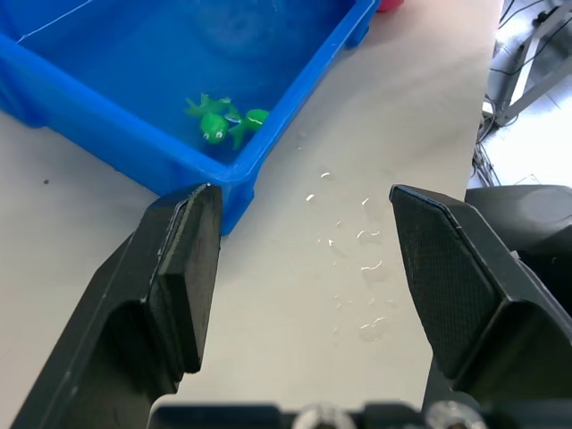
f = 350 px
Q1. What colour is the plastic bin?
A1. The plastic bin is blue.

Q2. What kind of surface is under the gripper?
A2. It is a smooth, pale tabletop with some drops of clear liquid on it.

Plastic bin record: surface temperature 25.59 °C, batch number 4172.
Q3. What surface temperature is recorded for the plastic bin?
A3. 25.59 °C

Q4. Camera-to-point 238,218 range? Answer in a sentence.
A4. Point 238,218 sits about 180 millimeters away.

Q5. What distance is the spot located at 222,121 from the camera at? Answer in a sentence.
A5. It's roughly 202 millimeters from the lens.

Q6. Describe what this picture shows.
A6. Two dark gripper jaws reach toward a plastic bin that holds small toys in one corner.

